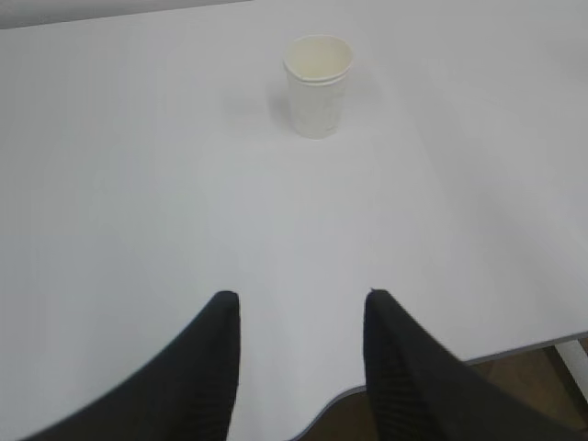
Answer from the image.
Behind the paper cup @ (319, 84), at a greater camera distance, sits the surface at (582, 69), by 136 mm.
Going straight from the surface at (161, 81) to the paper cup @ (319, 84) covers 233 mm.
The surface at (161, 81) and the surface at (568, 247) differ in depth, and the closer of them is the surface at (568, 247).
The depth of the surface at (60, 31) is 635 mm.
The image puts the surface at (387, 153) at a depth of 492 mm.
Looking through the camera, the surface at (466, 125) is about 518 mm away.
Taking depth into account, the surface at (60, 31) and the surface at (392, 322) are 693 mm apart.
